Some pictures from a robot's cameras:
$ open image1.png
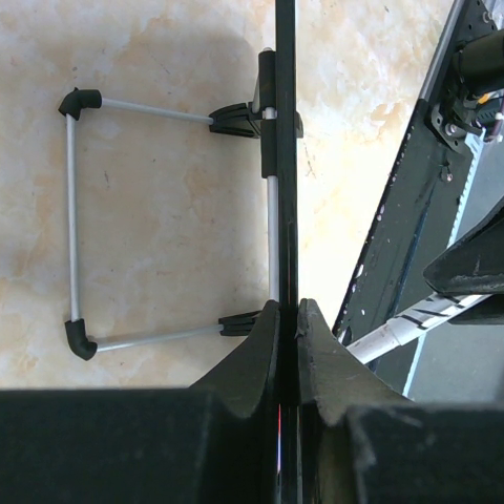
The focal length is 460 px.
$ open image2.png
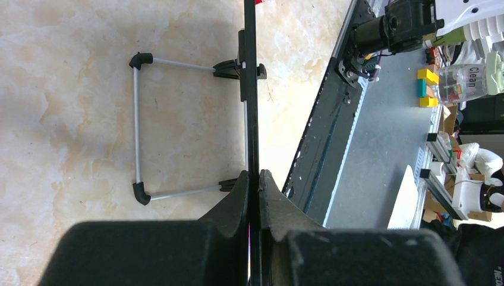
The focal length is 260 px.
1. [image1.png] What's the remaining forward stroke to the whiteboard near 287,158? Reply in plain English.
Roughly 22 mm.
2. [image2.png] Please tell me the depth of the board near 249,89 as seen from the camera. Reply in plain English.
About 133 mm.
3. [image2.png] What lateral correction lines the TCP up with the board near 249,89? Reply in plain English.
Estimate: 3 mm to the left.
